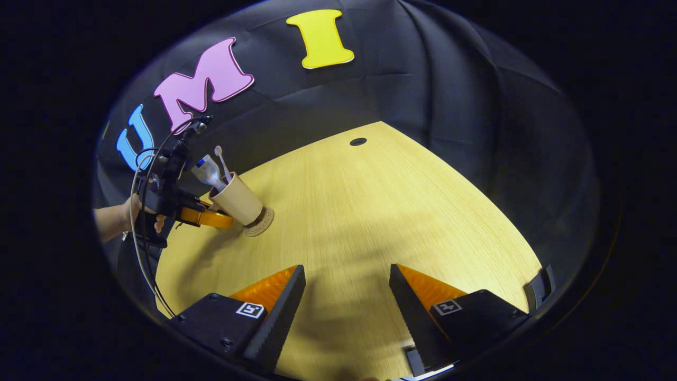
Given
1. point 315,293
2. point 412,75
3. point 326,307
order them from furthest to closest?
1. point 412,75
2. point 315,293
3. point 326,307

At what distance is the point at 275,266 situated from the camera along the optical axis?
0.832ft

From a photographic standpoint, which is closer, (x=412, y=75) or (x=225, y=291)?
(x=225, y=291)

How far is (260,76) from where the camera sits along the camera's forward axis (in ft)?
1.134

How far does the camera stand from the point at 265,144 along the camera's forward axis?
0.547 m

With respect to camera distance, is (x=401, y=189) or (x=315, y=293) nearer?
(x=315, y=293)

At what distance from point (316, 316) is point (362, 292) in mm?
75

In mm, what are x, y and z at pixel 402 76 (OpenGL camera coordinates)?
(212, 453, -407)

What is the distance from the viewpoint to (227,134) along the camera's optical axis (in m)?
0.462

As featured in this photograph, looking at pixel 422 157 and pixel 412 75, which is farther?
pixel 412 75

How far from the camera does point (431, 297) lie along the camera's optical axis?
0.081 m

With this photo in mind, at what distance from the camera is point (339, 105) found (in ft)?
1.611

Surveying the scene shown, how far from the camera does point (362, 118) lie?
548 mm

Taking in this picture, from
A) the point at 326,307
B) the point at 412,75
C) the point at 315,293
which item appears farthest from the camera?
the point at 412,75

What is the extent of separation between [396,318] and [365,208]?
21.0cm

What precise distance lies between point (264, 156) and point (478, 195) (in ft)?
2.174

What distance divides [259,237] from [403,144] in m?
0.429

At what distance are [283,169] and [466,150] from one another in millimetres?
601

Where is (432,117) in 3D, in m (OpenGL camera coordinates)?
(0.320, 0.302, -0.460)

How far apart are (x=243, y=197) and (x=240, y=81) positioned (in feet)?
1.350

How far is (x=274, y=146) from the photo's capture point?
565 millimetres

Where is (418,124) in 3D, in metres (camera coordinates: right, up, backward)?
(0.291, 0.298, -0.530)

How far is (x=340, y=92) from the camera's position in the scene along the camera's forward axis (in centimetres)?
45.3
